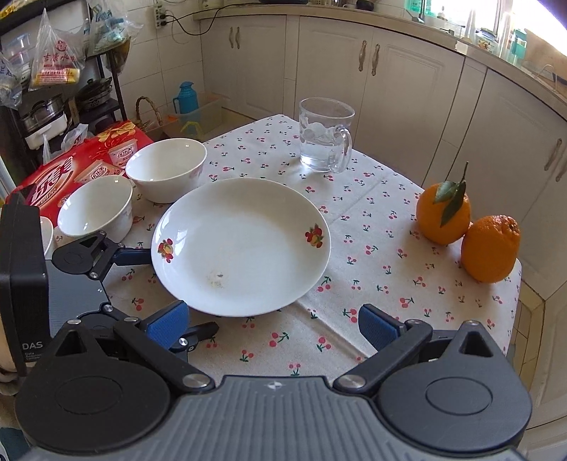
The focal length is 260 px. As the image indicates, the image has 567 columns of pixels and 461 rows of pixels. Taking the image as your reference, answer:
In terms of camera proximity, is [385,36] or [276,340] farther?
[385,36]

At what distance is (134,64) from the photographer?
1158 mm

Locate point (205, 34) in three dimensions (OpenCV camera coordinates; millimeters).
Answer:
(-454, -1363, 1278)

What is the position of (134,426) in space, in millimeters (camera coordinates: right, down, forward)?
(-27, 35, 36)

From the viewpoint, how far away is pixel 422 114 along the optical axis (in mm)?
805

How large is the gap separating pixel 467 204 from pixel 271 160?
0.956 feet

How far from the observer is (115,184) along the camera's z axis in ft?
0.950

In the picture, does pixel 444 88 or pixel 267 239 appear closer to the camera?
pixel 267 239

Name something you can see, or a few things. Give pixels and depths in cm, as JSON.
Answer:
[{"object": "red carton", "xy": [67, 170], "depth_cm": 44.5}, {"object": "cherry-print tablecloth", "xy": [372, 220], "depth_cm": 32.3}]

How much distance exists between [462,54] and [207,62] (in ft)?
5.081

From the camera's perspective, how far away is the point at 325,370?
0.675 feet

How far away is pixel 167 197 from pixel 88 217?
4.68 inches

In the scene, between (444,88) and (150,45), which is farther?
(150,45)

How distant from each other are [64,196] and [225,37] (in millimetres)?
1404

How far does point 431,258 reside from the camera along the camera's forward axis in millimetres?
288

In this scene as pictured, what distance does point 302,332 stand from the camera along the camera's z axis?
0.228 m

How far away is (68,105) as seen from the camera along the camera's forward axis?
2.739 ft

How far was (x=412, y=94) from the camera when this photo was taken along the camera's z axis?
78.3 centimetres
